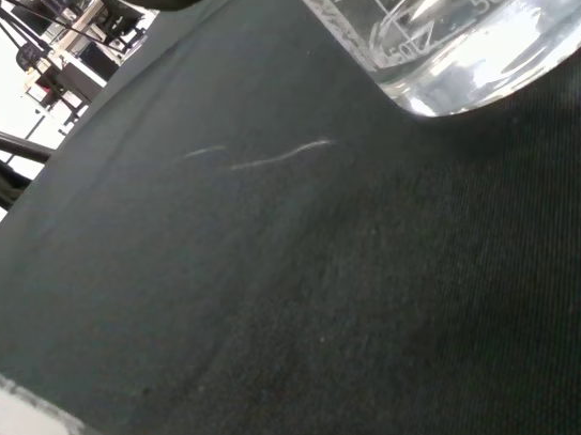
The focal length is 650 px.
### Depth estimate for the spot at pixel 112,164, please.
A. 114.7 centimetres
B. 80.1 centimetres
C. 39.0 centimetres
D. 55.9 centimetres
C

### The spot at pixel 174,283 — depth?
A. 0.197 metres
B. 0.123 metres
A

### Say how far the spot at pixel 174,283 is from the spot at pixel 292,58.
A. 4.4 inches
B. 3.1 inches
A

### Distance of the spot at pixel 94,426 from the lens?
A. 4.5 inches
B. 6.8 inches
B

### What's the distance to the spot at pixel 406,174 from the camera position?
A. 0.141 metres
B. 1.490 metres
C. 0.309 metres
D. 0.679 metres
A

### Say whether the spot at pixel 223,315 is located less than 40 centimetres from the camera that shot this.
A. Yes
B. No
A

